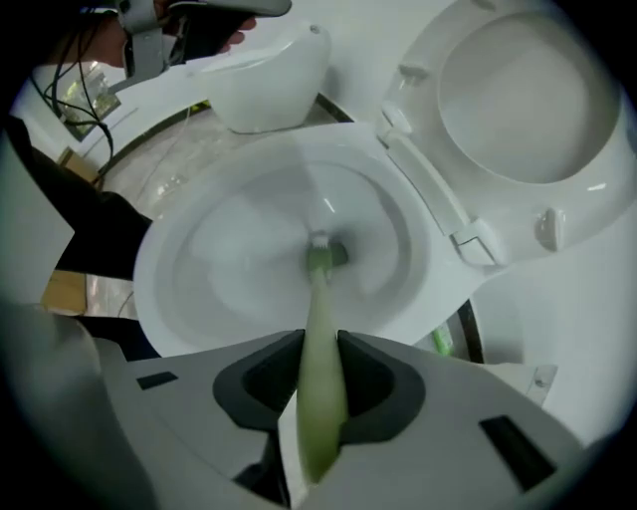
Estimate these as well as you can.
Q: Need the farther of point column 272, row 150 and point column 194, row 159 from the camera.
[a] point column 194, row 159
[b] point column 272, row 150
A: [a]
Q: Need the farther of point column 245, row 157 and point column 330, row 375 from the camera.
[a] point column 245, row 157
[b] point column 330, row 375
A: [a]
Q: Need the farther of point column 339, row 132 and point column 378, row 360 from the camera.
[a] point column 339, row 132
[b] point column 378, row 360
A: [a]
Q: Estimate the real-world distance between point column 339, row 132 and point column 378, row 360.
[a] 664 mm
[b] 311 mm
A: [b]
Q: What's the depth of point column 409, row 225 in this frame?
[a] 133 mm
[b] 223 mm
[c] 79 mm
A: [b]
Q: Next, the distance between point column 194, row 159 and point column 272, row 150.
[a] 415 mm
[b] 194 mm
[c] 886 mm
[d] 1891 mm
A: [c]
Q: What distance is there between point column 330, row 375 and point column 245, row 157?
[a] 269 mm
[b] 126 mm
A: [a]
